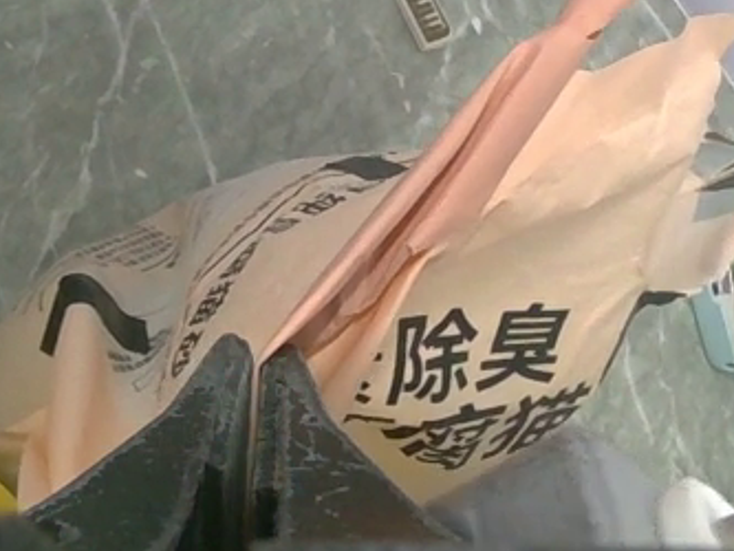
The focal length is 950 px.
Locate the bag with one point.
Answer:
(494, 305)

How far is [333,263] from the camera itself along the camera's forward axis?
14.8cm

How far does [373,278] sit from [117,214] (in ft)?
0.867

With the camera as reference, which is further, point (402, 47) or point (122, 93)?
point (402, 47)

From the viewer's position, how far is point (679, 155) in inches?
7.58

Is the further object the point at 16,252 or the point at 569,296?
the point at 16,252

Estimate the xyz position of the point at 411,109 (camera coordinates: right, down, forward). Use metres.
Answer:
(0.023, -0.088, 0.502)

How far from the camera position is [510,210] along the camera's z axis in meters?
0.180

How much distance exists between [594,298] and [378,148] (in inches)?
11.21

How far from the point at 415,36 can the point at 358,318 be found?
0.395 meters

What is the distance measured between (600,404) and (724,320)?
107 mm

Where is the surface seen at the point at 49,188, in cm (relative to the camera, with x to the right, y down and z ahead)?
(-12.8, -3.5, 37.6)

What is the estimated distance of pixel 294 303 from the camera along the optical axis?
0.148m

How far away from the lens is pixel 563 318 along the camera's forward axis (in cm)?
20.9

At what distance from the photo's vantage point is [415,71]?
0.512 m

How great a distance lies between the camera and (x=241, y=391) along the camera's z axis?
0.118m

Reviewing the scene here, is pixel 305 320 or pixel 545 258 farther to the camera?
pixel 545 258

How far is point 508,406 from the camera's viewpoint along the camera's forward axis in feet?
0.713
